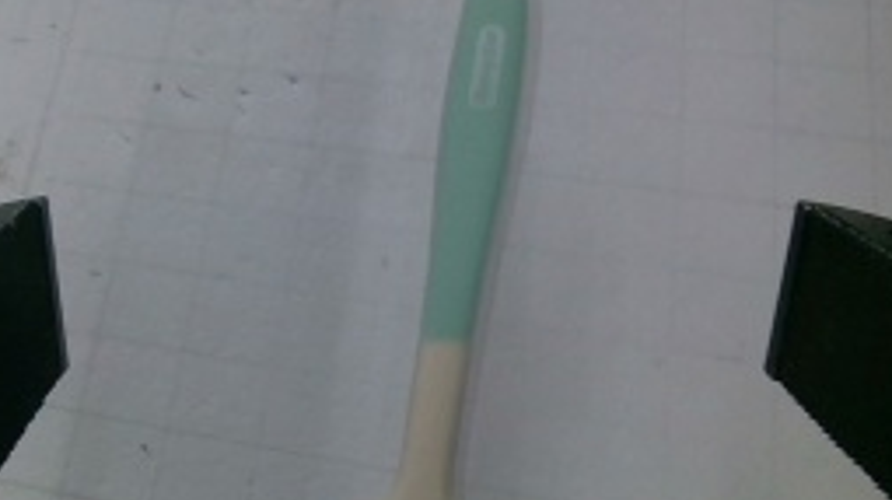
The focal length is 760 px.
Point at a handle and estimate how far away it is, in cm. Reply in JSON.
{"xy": [484, 75], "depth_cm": 20.6}
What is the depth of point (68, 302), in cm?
20.3
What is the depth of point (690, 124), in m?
0.20
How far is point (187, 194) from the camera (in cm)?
20.8
